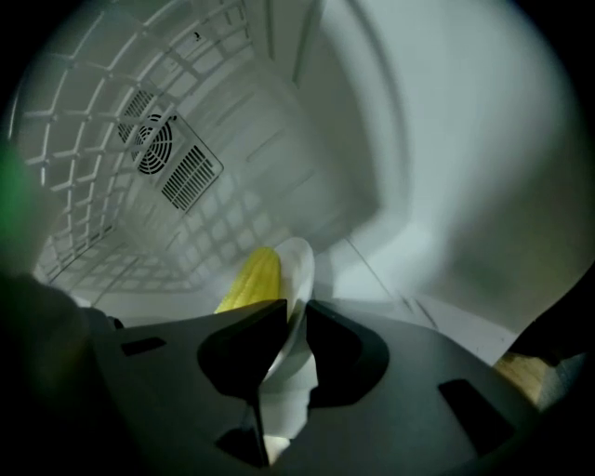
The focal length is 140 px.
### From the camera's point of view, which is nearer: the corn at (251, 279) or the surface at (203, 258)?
The corn at (251, 279).

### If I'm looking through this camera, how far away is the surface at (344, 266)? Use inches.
5.0 inches.

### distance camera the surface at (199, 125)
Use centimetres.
12.2 centimetres.

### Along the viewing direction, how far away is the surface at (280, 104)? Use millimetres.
121 millimetres.

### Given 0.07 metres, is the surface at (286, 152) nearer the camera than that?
No.

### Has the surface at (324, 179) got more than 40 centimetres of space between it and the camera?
No.

